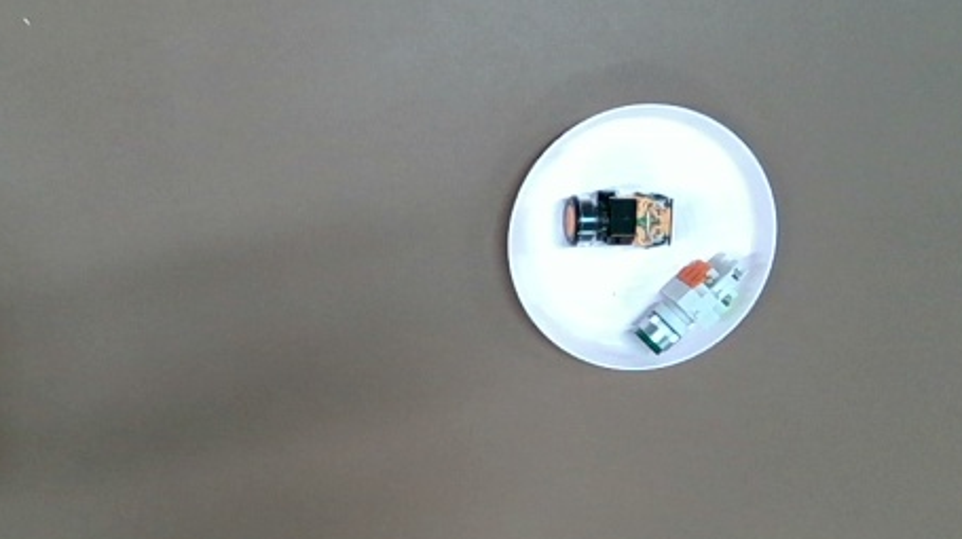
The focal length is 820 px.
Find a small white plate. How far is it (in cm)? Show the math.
Location: (582, 294)
Edges: (508, 236), (774, 236)
Size in the image = 774 - 508 = 266 px
Real size ≈ 18.5 cm
Depth = focal length × real size / size in the image = 820 × 18.5 / 266 = 57.0 cm
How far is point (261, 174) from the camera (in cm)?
57.1
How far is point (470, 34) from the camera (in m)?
0.550
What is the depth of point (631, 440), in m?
0.614
